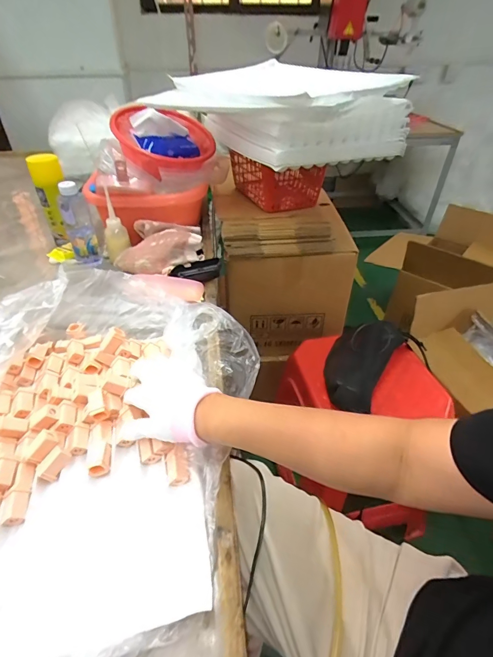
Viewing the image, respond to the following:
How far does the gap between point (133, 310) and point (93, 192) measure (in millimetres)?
331

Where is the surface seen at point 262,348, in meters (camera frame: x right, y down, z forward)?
(0.046, 0.056, 1.039)

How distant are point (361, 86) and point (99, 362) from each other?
0.755 metres

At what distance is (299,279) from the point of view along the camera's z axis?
0.890 m

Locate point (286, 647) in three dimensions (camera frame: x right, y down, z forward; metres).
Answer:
(0.046, 0.371, 0.418)

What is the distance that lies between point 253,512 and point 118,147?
779 mm

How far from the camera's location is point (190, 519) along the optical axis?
0.388 m

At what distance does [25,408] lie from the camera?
0.476 meters

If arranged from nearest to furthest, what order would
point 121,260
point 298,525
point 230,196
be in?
point 298,525
point 121,260
point 230,196

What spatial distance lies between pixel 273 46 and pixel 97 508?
1.869 metres

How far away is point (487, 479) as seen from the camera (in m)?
0.274

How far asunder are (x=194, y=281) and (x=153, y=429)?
352 millimetres

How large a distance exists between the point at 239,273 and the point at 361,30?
5.186 feet

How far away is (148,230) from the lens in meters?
0.800

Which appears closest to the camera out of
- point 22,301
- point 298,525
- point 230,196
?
point 298,525

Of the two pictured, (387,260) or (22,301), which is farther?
(387,260)

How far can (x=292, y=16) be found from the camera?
5.193 ft

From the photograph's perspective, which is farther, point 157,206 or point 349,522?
point 157,206

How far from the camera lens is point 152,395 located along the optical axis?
0.426 metres

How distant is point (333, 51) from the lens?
1.788 meters

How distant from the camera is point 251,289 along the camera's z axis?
91.3cm

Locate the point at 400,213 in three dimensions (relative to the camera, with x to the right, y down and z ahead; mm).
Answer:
(996, -744, 2315)

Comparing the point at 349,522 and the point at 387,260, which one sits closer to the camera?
the point at 349,522
